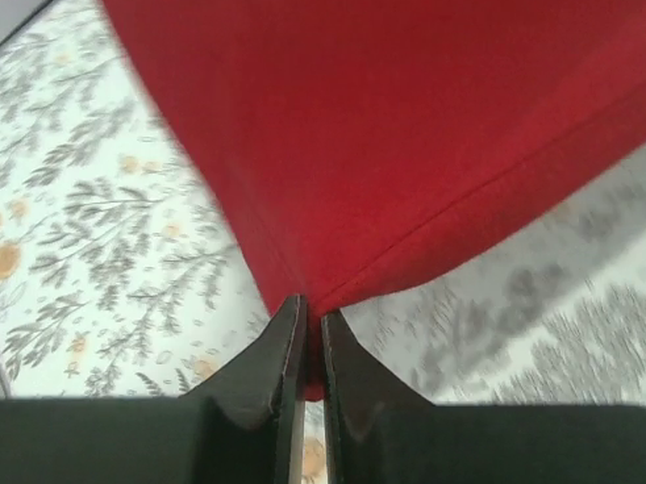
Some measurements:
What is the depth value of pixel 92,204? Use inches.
Roughly 14.5 inches.
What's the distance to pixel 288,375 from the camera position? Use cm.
Roughly 9.8 centimetres.
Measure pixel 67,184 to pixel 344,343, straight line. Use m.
Roughly 0.343 metres.
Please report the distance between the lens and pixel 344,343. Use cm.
Roughly 10.7 centimetres.
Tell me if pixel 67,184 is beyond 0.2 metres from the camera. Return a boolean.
True
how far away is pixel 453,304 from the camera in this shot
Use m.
Roughly 0.276 metres.
